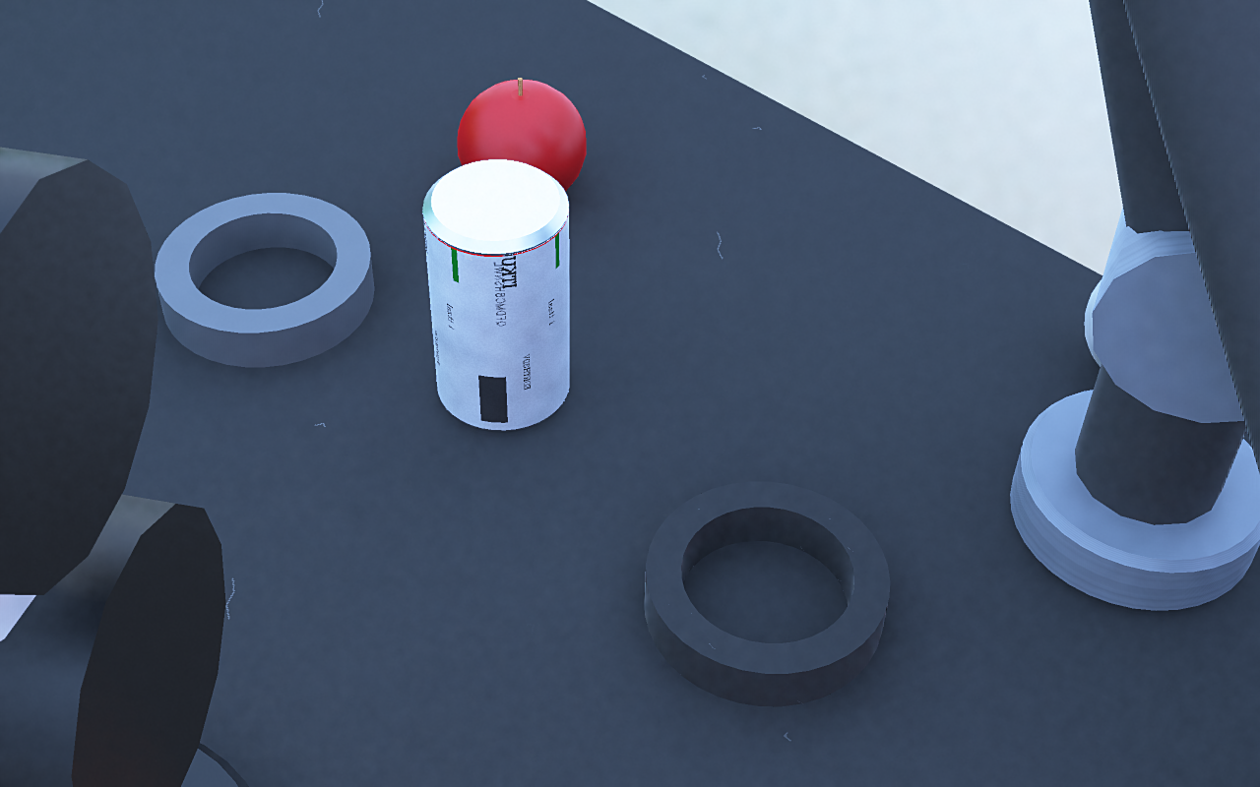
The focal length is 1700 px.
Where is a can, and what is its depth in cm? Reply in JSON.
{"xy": [499, 293], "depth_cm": 76.5}
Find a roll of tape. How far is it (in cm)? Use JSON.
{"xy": [269, 327], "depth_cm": 84.9}
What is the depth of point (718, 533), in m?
0.778
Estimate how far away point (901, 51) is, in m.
1.413
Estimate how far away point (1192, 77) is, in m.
0.559
